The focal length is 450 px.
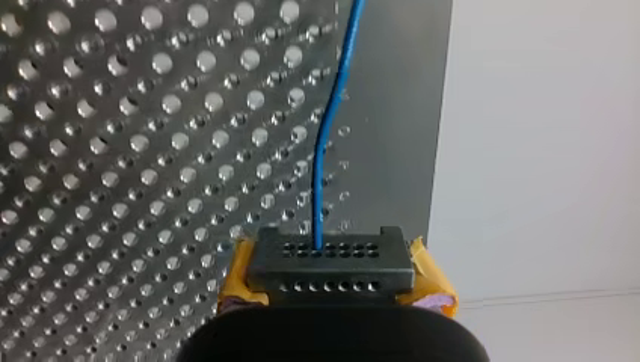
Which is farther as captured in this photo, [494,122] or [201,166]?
[494,122]

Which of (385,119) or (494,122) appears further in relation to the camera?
(494,122)

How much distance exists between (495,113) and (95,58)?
327 mm

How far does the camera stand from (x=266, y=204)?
252mm

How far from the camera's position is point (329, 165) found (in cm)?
24.0

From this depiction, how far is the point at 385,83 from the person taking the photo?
8.60 inches

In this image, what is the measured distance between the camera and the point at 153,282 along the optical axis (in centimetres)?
27.6

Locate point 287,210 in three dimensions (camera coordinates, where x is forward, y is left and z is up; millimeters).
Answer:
(254, 19, -9)

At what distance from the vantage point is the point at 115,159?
9.14 inches

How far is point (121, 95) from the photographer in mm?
215

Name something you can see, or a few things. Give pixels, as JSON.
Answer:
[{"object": "blue cable", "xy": [320, 165]}]

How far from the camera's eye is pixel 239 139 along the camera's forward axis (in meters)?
0.230

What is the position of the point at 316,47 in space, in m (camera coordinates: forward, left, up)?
(0.208, 0.003, 0.067)

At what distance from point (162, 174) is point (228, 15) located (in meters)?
0.089

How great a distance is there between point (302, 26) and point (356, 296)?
0.136 metres

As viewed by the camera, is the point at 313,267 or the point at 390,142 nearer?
the point at 313,267

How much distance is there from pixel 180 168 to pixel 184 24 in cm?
7.2

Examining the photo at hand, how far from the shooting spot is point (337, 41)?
207mm
